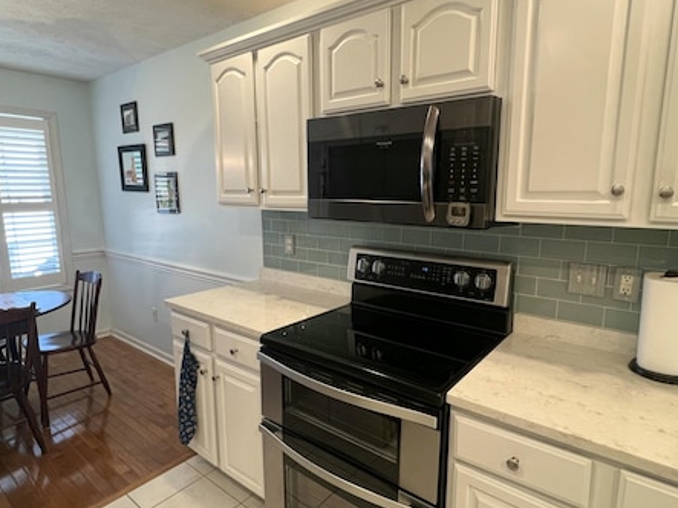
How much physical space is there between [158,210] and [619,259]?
10.8 ft

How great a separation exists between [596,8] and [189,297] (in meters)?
2.12

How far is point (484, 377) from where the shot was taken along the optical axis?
4.06ft

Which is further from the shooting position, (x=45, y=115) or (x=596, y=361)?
(x=45, y=115)

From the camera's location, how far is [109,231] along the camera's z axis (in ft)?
13.7

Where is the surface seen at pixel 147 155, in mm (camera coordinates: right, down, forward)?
(-1618, -839, 3471)

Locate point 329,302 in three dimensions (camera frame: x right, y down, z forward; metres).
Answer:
(-0.05, 0.25, 2.11)

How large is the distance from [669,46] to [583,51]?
0.64ft

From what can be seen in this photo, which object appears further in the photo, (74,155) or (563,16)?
(74,155)

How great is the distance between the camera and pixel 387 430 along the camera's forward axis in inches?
51.9

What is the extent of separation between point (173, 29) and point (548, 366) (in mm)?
2870

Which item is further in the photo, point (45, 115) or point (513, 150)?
point (45, 115)

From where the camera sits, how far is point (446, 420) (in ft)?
3.87

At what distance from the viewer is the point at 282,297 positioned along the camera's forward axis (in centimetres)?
222

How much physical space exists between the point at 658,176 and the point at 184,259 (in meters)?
3.10

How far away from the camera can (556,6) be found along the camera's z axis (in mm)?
1151

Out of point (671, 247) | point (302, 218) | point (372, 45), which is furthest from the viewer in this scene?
point (302, 218)

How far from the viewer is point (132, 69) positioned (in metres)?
3.45

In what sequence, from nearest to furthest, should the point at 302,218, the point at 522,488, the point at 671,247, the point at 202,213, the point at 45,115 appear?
the point at 522,488
the point at 671,247
the point at 302,218
the point at 202,213
the point at 45,115

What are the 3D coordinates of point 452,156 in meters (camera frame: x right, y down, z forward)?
(0.38, -0.33, 1.34)

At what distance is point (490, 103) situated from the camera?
1261 mm

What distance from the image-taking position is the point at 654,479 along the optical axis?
2.93 feet

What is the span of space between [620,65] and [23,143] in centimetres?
451
